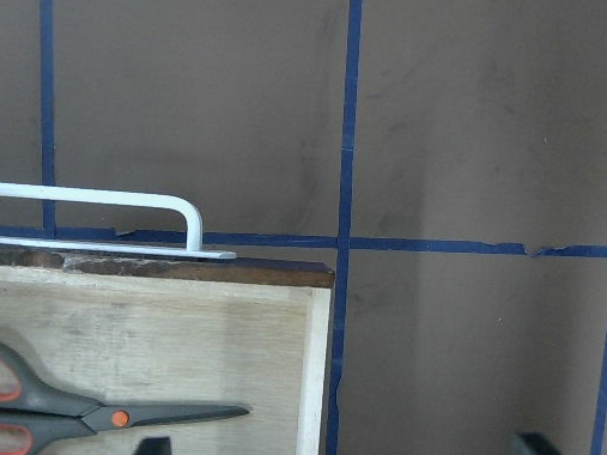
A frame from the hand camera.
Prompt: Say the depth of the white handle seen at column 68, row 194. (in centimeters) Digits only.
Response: 31.1

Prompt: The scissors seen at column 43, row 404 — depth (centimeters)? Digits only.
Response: 34.1

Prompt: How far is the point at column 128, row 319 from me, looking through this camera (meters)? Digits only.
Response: 0.352

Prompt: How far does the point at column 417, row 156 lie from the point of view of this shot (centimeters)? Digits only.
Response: 46.0

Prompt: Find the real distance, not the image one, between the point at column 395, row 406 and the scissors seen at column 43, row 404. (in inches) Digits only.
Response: 11.3

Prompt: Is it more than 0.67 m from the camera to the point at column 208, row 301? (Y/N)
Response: N

